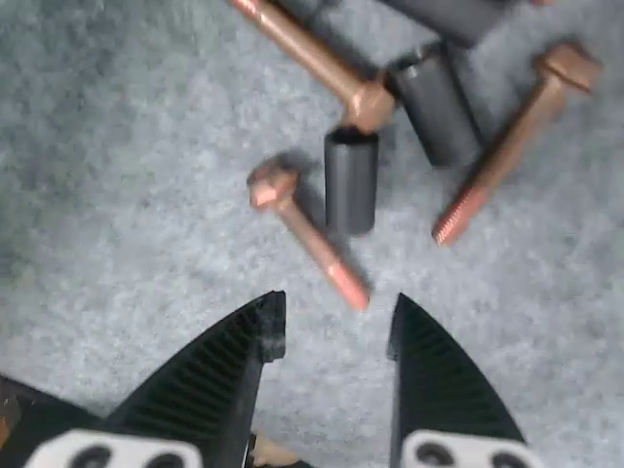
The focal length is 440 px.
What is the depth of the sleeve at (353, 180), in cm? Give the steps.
Actual size: about 1.7 cm
Edges: (325, 180), (376, 180)
Size in the image = 376 - 325 = 51 px
Depth = focal length * actual size / size in the image = 440 * 1.7 / 51 = 14.7 cm
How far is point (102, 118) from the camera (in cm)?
15.3
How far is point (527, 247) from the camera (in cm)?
17.4
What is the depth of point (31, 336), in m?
0.22
